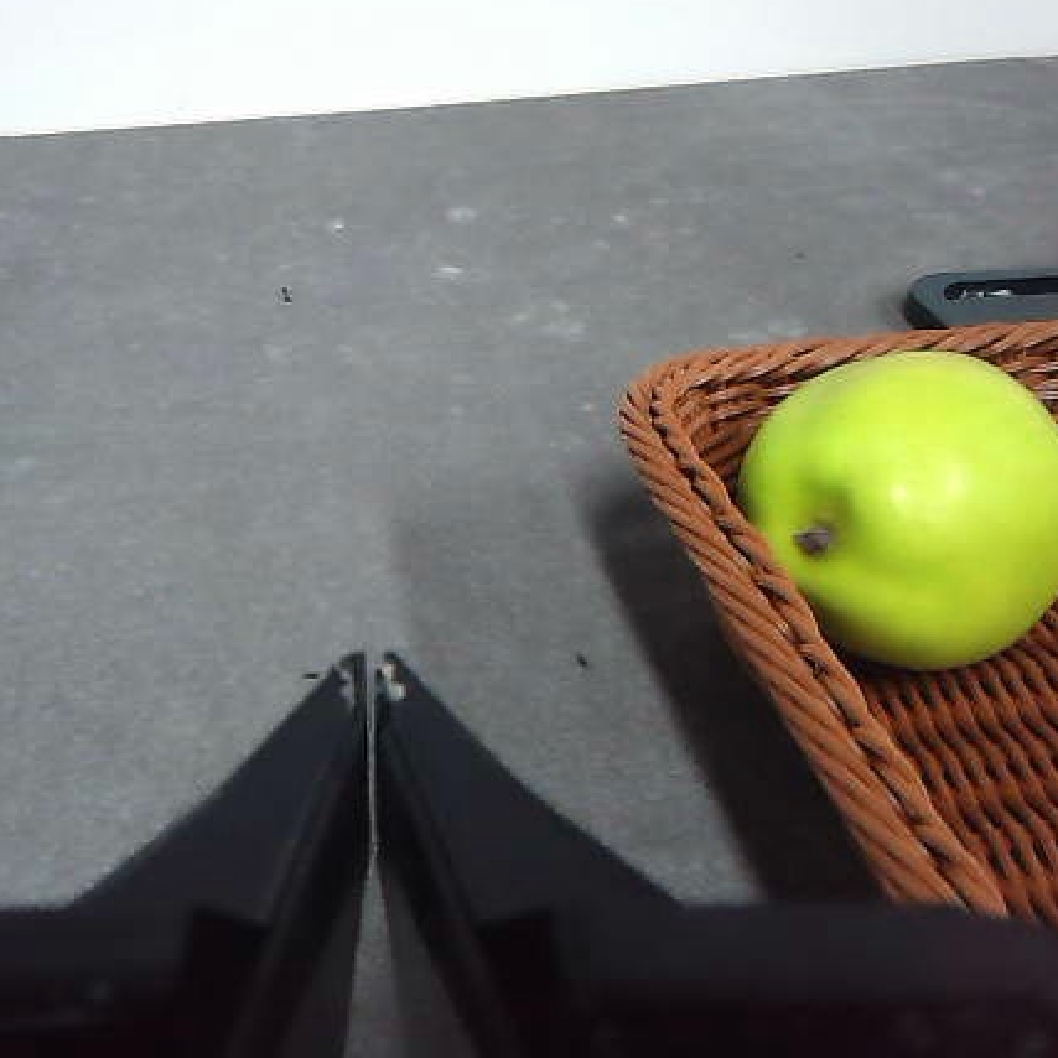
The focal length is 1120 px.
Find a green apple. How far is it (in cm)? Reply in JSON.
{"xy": [910, 486], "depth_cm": 23.5}
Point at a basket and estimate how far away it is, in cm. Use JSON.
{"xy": [987, 784], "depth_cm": 24.4}
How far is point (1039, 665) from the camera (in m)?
0.27
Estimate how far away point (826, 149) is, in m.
0.62
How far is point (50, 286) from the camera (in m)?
0.52
